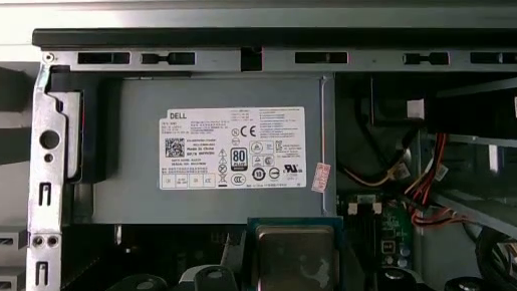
Longest visible extent of the grey power supply near <239, 142>? 11.4 cm or so.
Looking at the grey power supply near <239, 142>, how wide is it? 7.7 cm or so.
